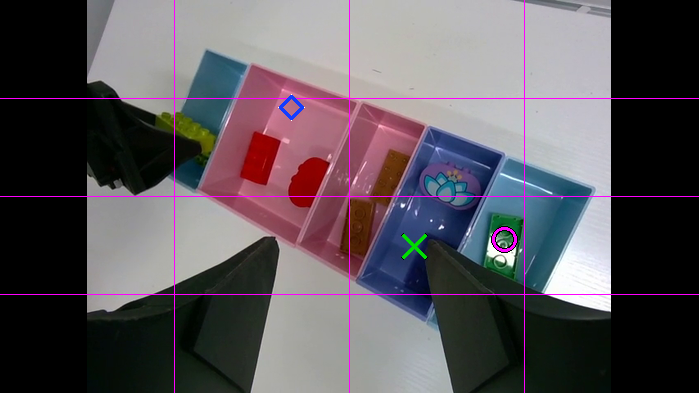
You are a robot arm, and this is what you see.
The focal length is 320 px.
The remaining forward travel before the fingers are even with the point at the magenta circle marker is 10 centimeters.
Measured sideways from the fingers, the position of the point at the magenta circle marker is 16 centimeters to the right.
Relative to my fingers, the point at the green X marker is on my right.
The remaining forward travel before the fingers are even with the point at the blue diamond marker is 30 centimeters.
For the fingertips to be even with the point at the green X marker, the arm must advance 12 centimeters.
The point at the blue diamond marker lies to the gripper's left.
